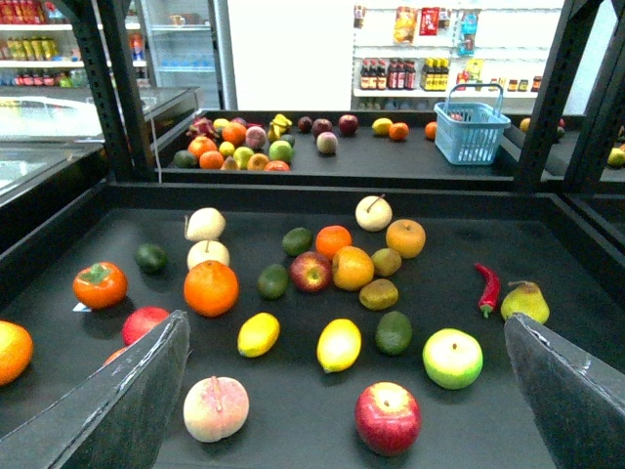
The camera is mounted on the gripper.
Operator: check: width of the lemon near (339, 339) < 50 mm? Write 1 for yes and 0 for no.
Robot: 0
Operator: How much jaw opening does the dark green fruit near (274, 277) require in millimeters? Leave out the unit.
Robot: 57
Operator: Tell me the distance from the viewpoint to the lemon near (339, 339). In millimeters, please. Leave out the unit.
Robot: 589
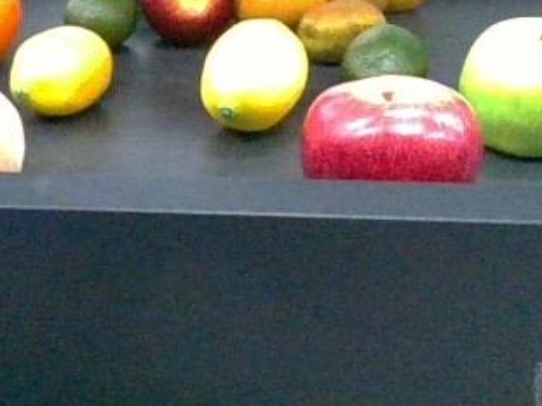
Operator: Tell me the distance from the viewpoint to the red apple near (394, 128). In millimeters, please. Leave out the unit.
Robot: 293
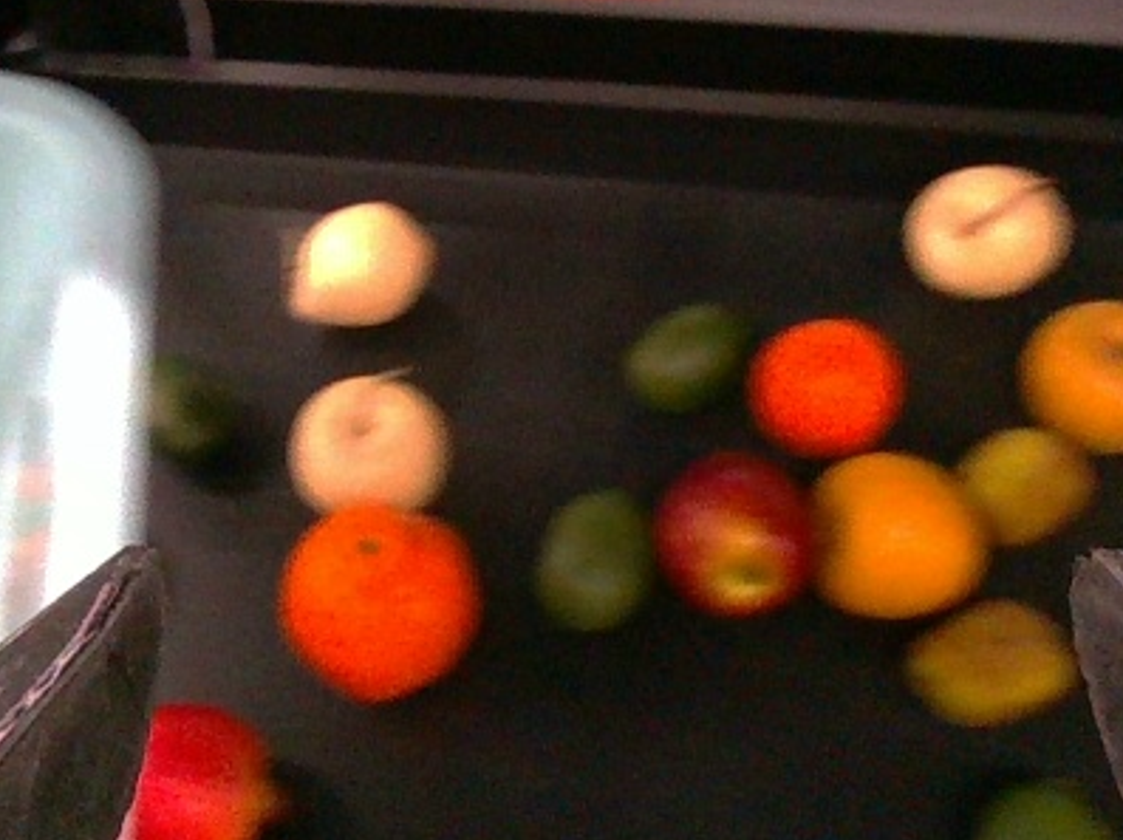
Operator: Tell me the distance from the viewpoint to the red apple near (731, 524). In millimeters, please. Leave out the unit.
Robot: 584
